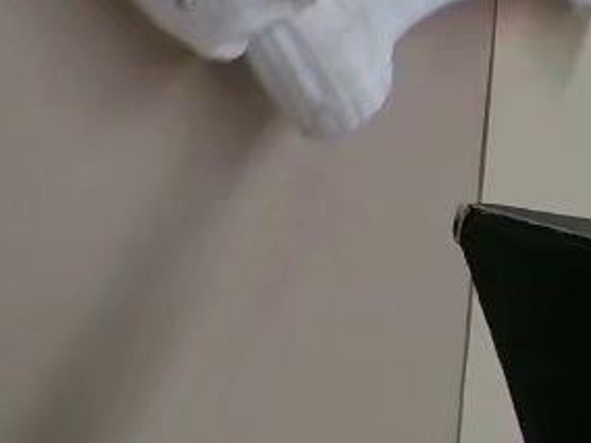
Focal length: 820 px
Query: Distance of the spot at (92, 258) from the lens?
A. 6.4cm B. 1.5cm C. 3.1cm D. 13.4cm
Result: D.
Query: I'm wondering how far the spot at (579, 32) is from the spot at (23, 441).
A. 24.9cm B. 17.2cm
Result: A.
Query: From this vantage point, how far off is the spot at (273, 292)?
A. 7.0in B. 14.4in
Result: A.
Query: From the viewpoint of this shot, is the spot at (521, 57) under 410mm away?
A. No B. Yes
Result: B.
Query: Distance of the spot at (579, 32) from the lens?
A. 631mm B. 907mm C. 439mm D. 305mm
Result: D.
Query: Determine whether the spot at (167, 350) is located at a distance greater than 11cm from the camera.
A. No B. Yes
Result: B.
